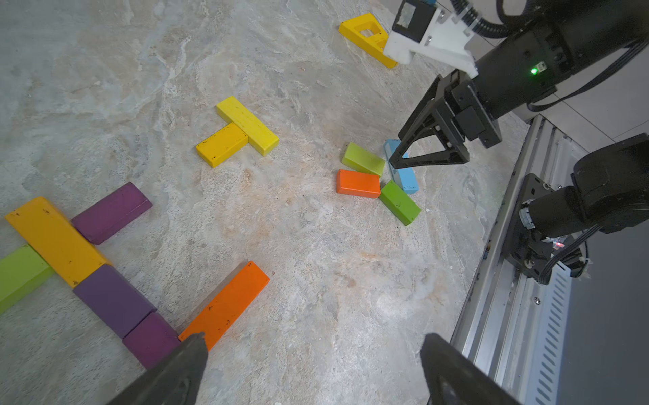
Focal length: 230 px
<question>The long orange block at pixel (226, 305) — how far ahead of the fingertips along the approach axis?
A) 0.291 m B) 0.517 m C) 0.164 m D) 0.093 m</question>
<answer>D</answer>
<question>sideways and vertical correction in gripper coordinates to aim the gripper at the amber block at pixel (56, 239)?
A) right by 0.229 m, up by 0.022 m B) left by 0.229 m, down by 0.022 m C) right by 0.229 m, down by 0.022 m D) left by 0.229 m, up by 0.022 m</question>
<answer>B</answer>
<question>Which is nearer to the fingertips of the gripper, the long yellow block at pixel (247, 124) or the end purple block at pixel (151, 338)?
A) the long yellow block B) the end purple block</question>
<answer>B</answer>
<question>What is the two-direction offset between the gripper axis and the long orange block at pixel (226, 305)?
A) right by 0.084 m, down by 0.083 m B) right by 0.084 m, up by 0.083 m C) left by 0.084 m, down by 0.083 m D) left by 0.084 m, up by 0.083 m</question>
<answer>C</answer>
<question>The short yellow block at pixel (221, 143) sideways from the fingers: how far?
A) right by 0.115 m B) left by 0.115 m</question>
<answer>B</answer>
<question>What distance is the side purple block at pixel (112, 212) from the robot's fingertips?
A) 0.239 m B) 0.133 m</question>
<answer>A</answer>
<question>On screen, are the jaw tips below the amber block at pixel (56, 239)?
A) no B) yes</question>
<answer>B</answer>
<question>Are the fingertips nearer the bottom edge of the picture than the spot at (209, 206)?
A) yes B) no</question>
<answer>A</answer>
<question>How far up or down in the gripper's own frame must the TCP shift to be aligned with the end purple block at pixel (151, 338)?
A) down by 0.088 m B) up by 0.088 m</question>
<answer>A</answer>
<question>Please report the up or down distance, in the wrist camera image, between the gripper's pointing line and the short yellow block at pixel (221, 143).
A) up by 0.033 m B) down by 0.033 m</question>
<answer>A</answer>
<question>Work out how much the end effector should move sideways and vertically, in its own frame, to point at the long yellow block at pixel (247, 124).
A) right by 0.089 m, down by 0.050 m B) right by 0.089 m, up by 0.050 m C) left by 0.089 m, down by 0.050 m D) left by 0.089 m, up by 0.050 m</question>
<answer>D</answer>
